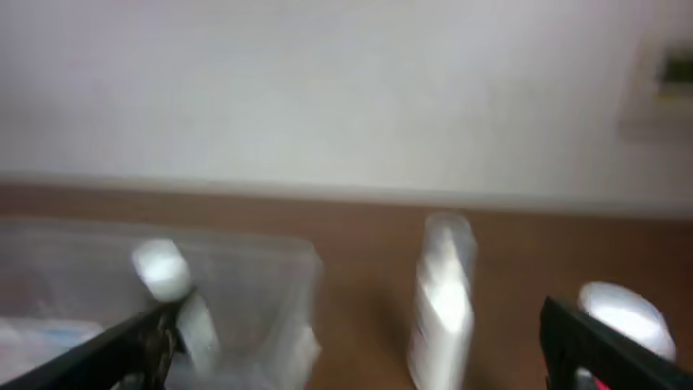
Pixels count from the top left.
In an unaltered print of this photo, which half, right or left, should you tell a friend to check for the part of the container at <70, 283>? left
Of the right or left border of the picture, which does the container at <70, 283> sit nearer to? left
